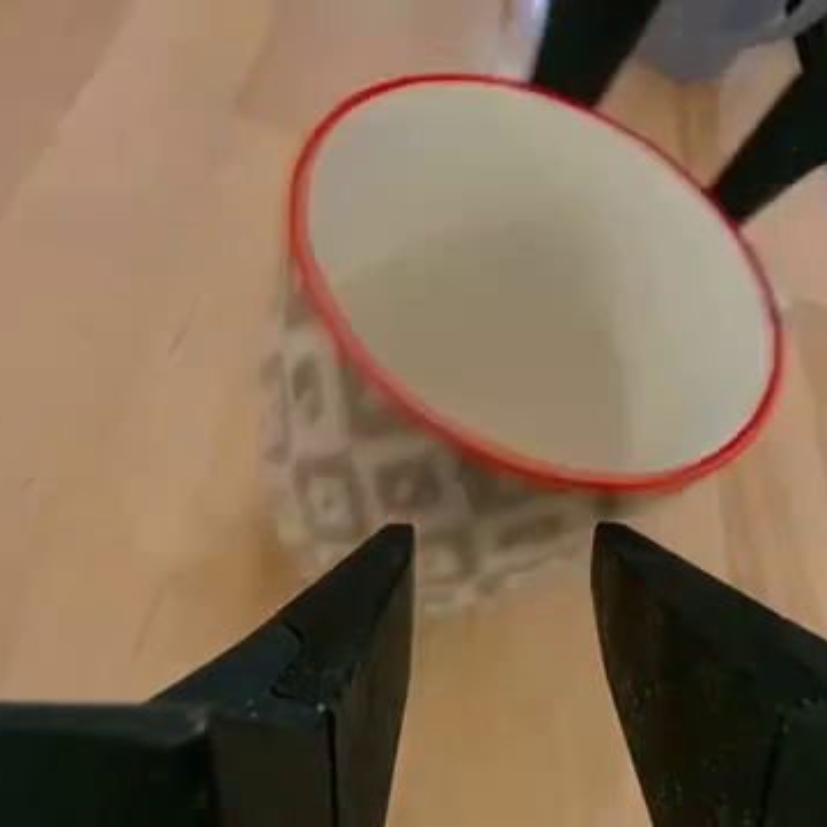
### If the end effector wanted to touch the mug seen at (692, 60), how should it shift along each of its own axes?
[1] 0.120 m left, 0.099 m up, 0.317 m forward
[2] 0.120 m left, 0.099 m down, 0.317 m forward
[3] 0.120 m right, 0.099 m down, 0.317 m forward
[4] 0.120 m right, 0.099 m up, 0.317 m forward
4

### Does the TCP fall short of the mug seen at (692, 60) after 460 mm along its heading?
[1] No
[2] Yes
1

